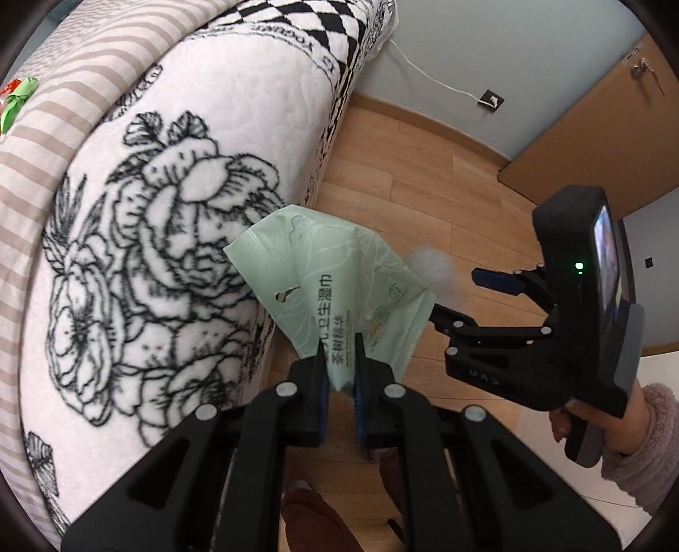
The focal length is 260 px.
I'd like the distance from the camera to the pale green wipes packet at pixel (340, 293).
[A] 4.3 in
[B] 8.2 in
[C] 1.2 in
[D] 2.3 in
A
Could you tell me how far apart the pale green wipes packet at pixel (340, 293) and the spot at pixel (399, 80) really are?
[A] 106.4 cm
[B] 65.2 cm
A
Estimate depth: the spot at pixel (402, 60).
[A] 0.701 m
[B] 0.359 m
A
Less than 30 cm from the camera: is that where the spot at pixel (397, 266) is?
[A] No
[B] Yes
B
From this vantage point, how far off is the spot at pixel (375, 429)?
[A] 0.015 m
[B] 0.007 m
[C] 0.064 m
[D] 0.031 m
C
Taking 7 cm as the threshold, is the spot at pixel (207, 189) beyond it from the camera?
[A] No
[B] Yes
B
